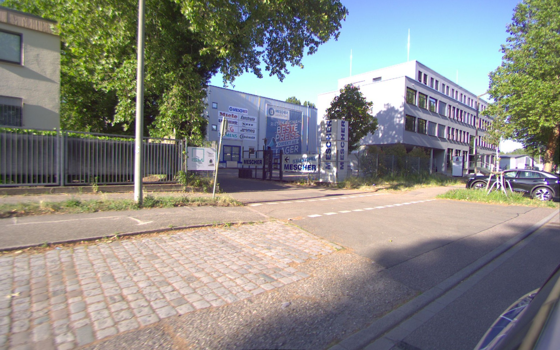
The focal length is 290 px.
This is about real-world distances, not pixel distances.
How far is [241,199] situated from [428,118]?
123 ft

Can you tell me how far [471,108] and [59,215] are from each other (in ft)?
199

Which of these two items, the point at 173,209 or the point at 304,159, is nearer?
the point at 173,209

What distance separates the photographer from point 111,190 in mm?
10726

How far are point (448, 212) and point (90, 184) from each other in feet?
42.6

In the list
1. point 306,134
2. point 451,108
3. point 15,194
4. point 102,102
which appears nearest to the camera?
point 15,194

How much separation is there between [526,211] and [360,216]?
23.5 feet

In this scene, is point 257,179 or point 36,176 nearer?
point 36,176

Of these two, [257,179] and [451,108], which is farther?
[451,108]

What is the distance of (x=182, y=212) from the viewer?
23.5 ft

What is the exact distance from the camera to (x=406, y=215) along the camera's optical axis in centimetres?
867

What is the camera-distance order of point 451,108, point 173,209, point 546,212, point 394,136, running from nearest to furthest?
point 173,209, point 546,212, point 394,136, point 451,108

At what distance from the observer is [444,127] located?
43.9 metres

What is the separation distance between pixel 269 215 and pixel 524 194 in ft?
46.4

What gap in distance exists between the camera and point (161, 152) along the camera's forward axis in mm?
12104

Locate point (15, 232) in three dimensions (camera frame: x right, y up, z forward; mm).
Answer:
(-4356, -981, 4839)

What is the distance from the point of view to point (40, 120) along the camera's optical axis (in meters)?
13.3

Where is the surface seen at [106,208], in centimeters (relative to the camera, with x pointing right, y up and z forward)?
(-421, -89, 717)

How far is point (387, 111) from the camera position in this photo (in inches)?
1512

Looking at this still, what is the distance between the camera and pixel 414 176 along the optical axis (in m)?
25.4

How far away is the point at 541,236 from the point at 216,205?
8377mm

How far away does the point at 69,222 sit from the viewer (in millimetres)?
5657

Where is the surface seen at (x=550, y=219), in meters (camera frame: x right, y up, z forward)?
(8.98, -1.51, 9.48)
